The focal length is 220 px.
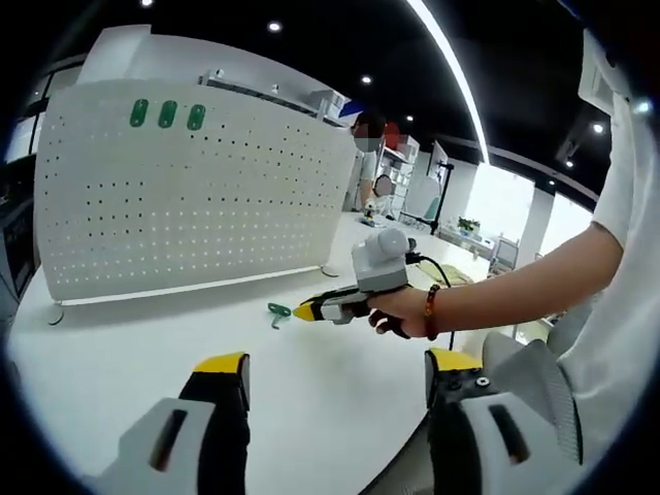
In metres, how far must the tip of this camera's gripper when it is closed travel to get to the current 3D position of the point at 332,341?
0.242

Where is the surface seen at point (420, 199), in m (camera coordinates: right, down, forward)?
(2.072, -1.268, 4.863)

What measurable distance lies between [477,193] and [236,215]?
5.868 m

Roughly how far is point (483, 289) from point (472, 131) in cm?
493.8

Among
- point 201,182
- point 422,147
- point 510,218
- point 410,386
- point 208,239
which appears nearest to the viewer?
point 410,386

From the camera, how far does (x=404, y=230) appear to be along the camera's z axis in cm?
165.9

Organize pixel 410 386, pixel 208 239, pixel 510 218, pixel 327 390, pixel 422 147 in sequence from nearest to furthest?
pixel 327 390 < pixel 410 386 < pixel 208 239 < pixel 510 218 < pixel 422 147

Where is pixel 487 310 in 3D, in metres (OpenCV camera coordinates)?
(0.172, 0.066, 0.195)

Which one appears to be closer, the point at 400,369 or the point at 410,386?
the point at 410,386

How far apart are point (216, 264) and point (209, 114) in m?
0.277

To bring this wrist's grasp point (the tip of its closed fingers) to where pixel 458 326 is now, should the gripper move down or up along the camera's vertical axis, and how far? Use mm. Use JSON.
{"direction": "down", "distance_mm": 37}

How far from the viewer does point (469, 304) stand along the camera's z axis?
207 mm

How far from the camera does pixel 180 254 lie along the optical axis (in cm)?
32.1

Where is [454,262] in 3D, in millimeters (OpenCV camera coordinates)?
(665, 57, 1077)

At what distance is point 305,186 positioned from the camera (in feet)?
1.526

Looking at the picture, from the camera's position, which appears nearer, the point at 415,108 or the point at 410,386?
the point at 410,386

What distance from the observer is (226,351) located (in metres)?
0.260

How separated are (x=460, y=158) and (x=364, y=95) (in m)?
3.151

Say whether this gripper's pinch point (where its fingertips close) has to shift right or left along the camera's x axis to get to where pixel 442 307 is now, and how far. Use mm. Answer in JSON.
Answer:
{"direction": "right", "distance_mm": 127}

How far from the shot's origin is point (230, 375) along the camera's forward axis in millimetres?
80

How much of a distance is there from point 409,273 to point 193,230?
2.239ft

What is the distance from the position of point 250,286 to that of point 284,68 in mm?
3259

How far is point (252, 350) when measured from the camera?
0.279 m

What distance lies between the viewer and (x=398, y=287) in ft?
0.861

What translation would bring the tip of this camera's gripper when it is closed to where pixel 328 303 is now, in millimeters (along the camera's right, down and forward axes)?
(-5, 19, 165)

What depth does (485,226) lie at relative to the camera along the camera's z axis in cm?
445.3
